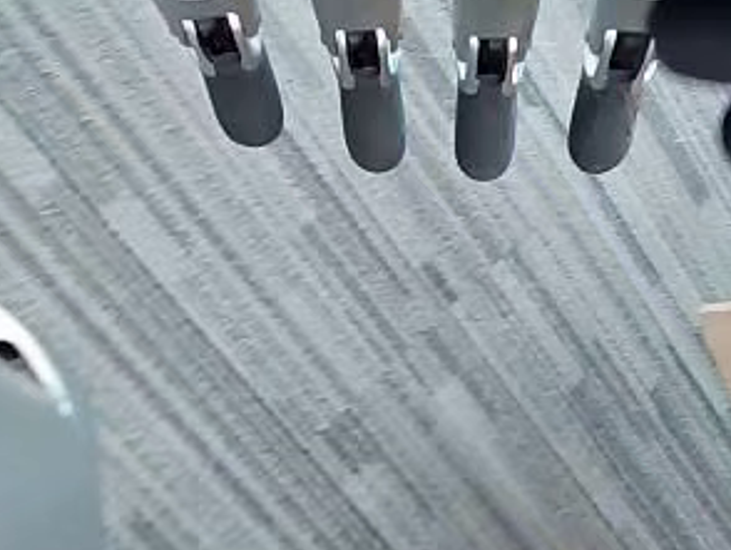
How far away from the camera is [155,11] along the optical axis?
2.007 ft

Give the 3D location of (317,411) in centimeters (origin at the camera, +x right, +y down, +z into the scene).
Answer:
(-3.8, 11.3, 62.6)

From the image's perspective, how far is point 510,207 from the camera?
28.93 inches

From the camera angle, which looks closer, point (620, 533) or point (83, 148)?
point (83, 148)

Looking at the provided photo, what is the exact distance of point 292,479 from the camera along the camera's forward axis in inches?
24.07

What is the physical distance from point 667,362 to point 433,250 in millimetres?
315

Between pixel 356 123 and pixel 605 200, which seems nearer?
pixel 356 123

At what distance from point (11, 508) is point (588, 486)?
2.329 ft

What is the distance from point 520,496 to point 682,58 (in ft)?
2.29

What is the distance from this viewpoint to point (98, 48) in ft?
1.94

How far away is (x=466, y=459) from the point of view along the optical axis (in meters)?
0.68

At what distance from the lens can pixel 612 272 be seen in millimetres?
782

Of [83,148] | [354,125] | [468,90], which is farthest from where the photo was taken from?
[83,148]

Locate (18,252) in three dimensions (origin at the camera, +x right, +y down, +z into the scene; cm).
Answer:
(-23.5, -1.5, 55.2)

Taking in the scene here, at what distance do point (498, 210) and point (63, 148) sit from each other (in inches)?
14.90

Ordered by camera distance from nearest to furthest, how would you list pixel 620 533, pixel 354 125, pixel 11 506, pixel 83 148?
pixel 11 506
pixel 354 125
pixel 83 148
pixel 620 533

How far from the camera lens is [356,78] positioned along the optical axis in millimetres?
158

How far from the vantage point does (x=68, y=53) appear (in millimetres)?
583

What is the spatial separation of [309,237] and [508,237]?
20.6cm

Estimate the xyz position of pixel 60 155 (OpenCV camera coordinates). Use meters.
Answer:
(-0.213, -0.084, 0.571)

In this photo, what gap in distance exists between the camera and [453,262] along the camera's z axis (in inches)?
27.57

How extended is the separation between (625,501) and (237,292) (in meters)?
0.46

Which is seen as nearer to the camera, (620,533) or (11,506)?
(11,506)
